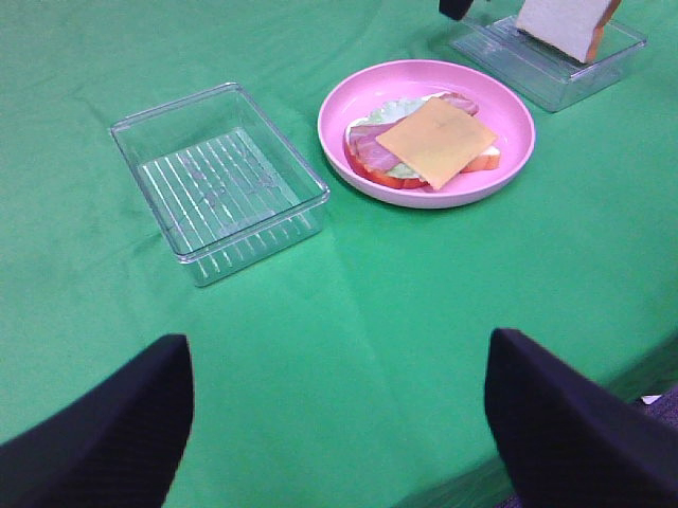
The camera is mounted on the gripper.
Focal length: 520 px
Prompt: would 30 cm of forward travel leave the gripper short of the green cloth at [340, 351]
Answer yes or no.
Response: No

Prompt: Give the lateral move that would center the gripper on the green cloth. Answer in cm.
Response: right by 0.6

